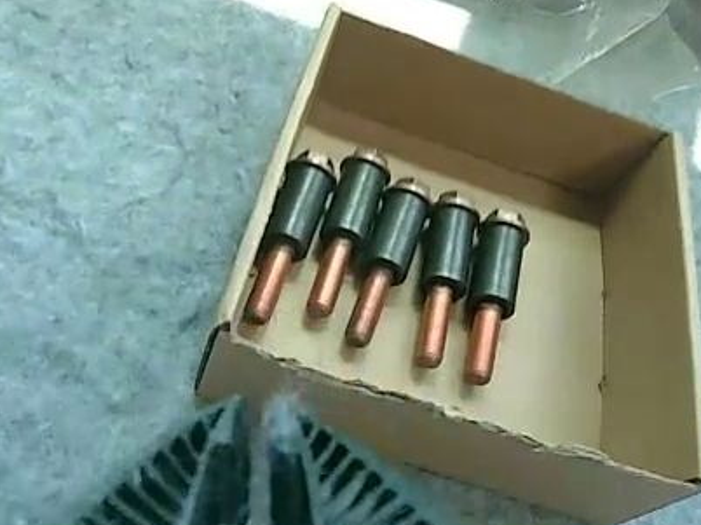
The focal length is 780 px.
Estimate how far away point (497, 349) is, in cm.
29.5
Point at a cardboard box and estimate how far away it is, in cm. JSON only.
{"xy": [590, 424], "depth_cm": 28.8}
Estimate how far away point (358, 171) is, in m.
0.302
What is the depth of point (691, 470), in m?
0.233
